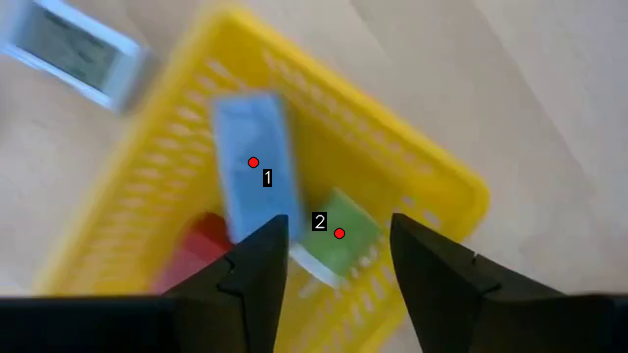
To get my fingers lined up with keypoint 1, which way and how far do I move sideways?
Roughly 1.2 in left.

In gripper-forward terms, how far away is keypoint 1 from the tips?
Around 0.5 in forward.

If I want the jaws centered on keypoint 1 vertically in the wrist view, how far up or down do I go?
Estimate: 0.8 in up.

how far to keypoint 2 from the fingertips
Looks like 0.9 in.

